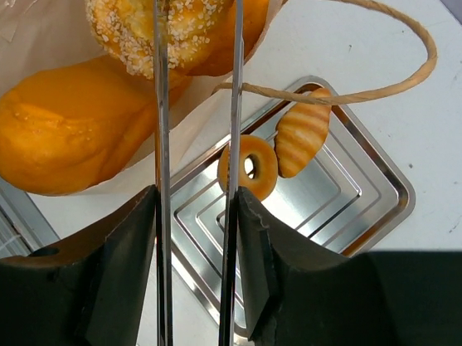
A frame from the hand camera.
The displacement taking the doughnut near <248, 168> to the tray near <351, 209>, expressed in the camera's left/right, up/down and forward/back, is 157 millimetres right, 63 millimetres down and 25 millimetres forward.
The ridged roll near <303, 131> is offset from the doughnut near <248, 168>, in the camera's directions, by 75 millimetres right, 51 millimetres up and 10 millimetres back.
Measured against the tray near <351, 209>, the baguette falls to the left in the image.
